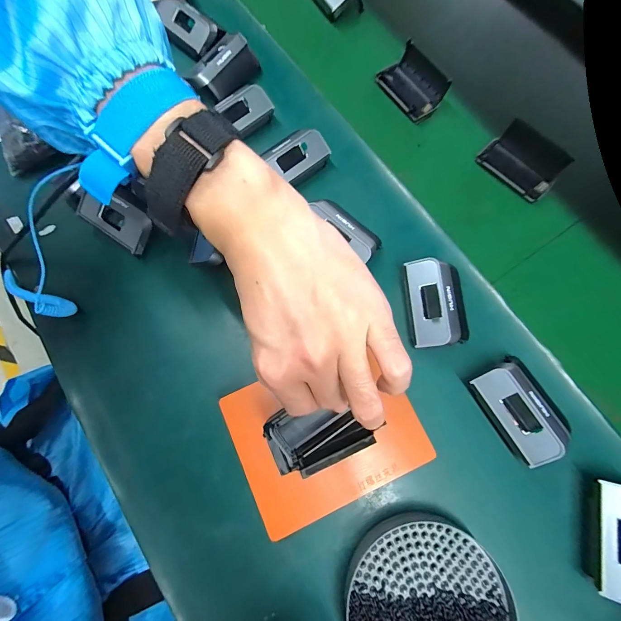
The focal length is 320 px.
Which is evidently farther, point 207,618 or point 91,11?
point 207,618

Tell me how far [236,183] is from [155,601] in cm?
40.7

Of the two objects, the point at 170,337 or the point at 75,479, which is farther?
the point at 75,479

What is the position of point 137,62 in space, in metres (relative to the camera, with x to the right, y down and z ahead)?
(-0.084, -0.121, 0.155)

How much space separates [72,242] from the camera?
0.313 m

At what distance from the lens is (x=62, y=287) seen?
29.5cm

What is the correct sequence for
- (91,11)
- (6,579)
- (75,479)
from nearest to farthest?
1. (91,11)
2. (6,579)
3. (75,479)

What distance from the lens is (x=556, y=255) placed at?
1.026 ft

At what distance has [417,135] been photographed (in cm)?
34.1

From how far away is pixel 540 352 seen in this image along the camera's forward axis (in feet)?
0.877

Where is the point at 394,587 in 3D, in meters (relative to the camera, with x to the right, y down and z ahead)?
(0.060, 0.199, 0.228)

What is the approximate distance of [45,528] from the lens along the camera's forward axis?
9.91 inches

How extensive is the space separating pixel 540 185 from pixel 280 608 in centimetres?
43.4

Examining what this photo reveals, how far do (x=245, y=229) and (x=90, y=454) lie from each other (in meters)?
0.365

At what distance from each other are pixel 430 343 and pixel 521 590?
0.206m

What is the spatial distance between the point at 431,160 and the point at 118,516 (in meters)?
0.517

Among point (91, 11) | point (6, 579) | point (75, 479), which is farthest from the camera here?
point (75, 479)

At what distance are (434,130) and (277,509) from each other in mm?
389

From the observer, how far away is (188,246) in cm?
30.0

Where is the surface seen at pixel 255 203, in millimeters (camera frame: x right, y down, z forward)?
(-29, -57, 169)

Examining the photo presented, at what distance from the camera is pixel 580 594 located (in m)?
0.243

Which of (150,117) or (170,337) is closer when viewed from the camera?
(150,117)

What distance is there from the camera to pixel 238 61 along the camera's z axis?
335mm
